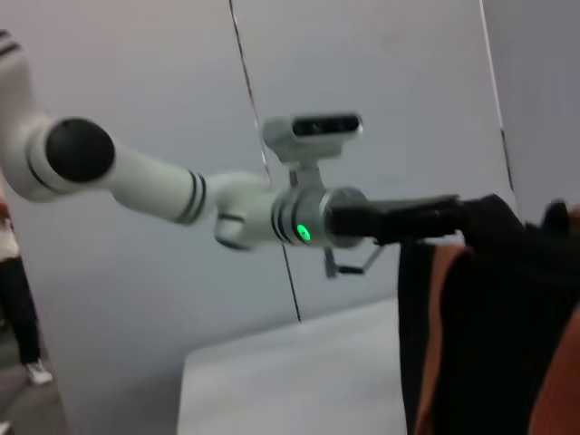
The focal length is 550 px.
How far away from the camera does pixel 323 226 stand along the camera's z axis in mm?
498

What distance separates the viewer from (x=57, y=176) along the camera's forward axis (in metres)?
0.472

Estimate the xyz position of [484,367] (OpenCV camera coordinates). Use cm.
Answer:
(9.8, 7.8, 29.0)

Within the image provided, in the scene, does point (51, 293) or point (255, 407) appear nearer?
point (255, 407)

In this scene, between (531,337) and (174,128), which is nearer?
(531,337)

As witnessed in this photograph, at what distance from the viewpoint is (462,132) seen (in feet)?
3.149

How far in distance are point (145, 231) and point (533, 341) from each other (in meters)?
0.726

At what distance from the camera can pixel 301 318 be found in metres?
0.943

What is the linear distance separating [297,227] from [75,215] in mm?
496

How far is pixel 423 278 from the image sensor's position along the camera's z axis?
344mm

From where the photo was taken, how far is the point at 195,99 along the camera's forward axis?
2.920ft

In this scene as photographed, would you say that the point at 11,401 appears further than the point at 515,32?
Yes

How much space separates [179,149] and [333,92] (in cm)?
27.3

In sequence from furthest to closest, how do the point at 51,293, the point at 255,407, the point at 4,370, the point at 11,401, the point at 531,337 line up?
the point at 4,370 > the point at 11,401 > the point at 51,293 > the point at 255,407 > the point at 531,337

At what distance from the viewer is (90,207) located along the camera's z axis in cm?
87.9

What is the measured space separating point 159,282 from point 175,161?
199 mm

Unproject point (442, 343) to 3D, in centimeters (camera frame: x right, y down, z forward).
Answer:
(8.4, 7.2, 31.8)

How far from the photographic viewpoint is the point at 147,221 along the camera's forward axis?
2.929ft

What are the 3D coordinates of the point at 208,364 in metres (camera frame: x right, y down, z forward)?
(-0.128, 0.214, 0.806)

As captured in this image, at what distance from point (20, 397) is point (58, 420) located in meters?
0.513

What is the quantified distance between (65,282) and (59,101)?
285 millimetres

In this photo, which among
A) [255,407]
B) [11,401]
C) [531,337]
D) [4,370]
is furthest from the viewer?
[4,370]

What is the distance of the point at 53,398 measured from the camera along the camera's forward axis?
269.5 cm
